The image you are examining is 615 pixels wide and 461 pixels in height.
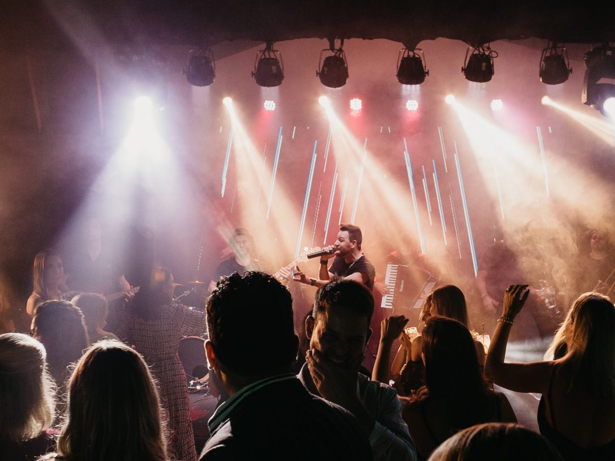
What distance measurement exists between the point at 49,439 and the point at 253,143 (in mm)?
12138

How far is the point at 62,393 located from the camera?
11.6 feet

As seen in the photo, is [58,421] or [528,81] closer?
[58,421]

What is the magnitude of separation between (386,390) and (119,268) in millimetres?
7414

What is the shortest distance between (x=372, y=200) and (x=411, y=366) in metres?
11.0

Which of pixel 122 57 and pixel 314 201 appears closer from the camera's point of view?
pixel 122 57

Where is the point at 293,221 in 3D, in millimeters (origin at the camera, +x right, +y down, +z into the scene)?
(-238, -143, 14641)

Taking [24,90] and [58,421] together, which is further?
[24,90]

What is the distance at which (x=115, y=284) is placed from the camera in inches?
367

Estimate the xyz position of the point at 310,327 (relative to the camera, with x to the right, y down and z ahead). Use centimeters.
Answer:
(3, 53, 392)

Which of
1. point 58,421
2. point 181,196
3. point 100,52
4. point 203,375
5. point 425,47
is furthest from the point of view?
point 425,47

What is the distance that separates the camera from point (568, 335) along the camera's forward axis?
3.01 metres

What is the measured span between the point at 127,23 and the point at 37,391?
446 cm

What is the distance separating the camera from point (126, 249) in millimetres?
9773

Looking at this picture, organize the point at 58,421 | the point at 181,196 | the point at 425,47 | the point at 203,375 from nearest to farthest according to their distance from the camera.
the point at 58,421 < the point at 203,375 < the point at 181,196 < the point at 425,47

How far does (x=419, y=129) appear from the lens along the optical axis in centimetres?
1415

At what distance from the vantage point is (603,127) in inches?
457

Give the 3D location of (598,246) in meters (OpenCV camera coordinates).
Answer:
(4.64, 0.25, 11.08)

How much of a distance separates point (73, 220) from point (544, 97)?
795 cm

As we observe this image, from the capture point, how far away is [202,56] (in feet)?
22.6

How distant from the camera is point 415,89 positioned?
14036mm

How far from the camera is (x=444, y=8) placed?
19.0 ft

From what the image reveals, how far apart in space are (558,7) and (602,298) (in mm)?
3551
